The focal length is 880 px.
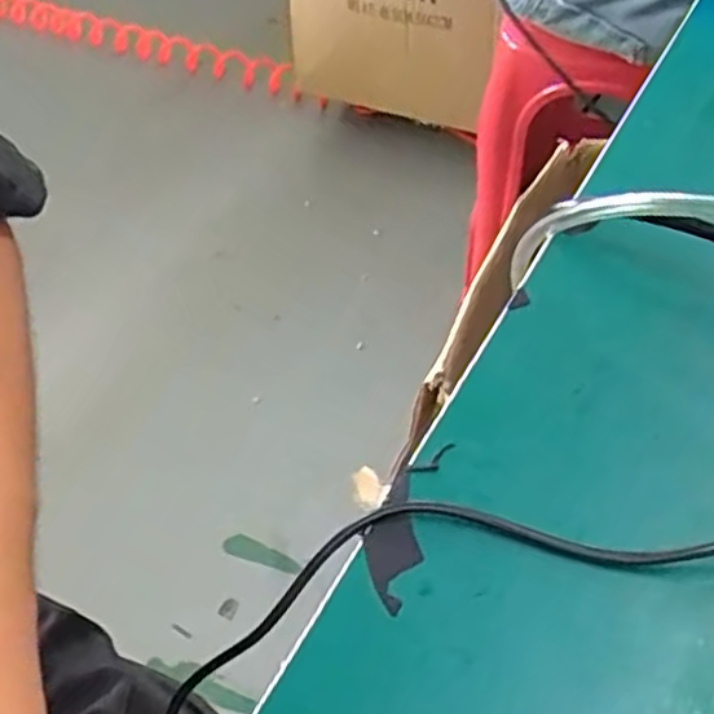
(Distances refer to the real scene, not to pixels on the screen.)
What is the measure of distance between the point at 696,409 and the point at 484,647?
10.0 cm

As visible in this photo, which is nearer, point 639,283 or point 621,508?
point 621,508

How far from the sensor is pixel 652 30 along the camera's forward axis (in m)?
0.851

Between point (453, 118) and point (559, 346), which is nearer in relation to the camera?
point (559, 346)

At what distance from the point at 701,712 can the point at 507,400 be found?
0.346 ft

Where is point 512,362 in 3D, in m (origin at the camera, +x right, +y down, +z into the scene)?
(0.050, 0.002, 0.277)

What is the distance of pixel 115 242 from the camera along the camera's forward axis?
151.7 cm

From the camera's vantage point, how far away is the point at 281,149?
1.673 meters

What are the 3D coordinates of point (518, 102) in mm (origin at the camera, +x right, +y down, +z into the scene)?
(187, -293, 1023)

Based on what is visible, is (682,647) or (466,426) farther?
(466,426)

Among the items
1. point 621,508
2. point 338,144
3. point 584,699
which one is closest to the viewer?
point 584,699

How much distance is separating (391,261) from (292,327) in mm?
206

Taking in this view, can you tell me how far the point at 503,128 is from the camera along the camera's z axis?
1.083 m

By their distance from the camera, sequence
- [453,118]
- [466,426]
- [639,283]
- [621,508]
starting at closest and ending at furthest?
1. [621,508]
2. [466,426]
3. [639,283]
4. [453,118]

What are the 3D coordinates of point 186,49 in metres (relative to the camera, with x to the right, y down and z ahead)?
(-0.335, -0.609, 1.819)

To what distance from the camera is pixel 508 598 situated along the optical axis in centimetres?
21.9

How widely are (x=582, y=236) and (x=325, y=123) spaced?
1444 mm

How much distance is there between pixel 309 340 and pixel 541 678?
1189mm

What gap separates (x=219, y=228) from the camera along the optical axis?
152.4 cm

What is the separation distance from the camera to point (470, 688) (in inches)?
8.03

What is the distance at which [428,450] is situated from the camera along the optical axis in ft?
0.830

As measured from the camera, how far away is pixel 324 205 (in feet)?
5.156
